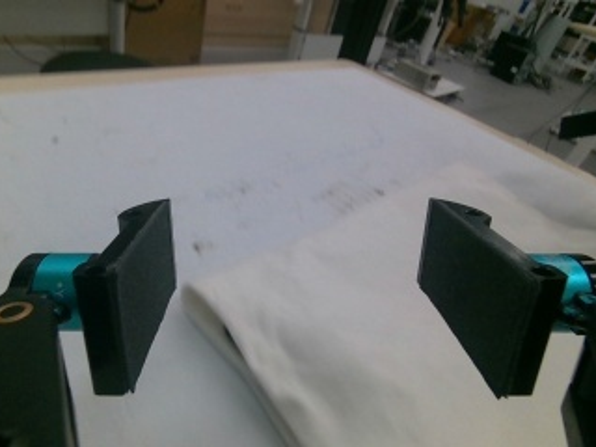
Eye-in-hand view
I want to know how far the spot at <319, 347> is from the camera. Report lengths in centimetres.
21.1 cm
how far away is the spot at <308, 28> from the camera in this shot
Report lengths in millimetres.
2198 mm
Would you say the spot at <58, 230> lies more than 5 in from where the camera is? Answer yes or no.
yes
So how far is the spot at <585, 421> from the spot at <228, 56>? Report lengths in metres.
3.007 m
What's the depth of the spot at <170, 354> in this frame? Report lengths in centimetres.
18.4 cm
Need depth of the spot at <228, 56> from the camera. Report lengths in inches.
109.4 in
